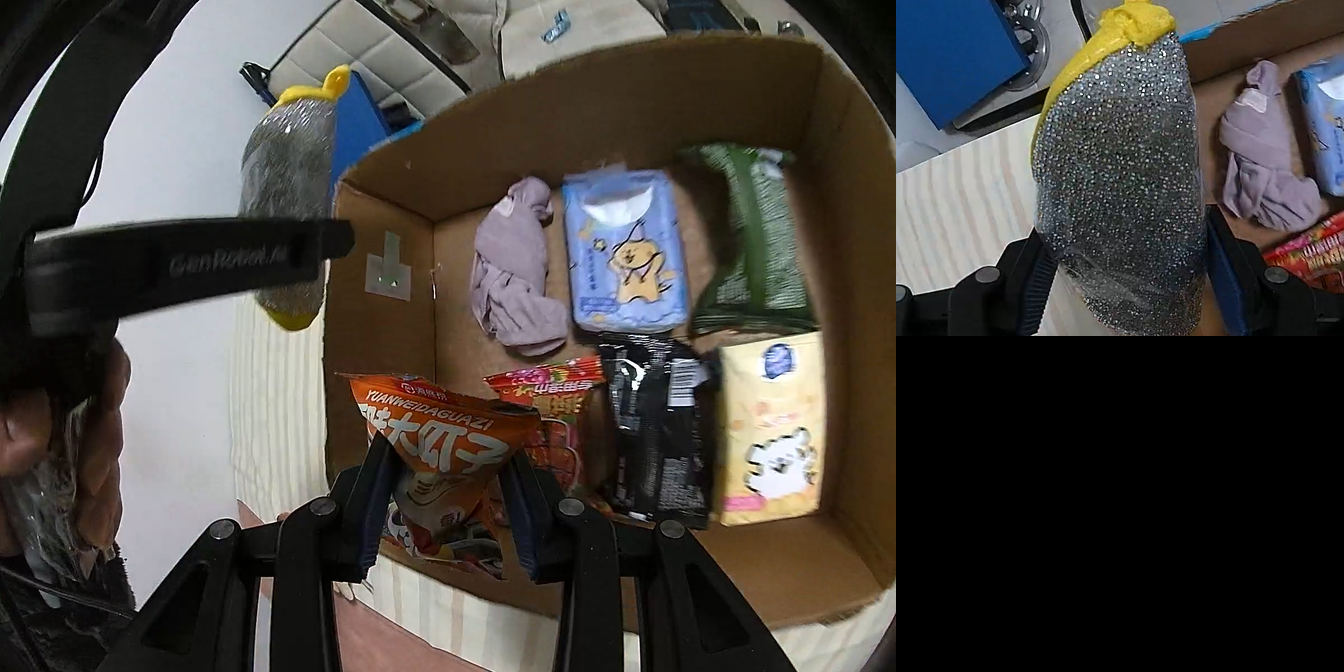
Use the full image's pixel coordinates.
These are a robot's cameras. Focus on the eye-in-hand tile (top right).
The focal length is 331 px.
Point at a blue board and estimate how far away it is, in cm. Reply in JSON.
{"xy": [929, 19], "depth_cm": 55.1}
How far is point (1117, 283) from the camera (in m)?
0.091
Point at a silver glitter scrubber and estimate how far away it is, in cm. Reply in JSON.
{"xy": [1122, 185], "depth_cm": 8.2}
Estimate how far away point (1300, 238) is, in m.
0.201
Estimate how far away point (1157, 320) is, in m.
0.096
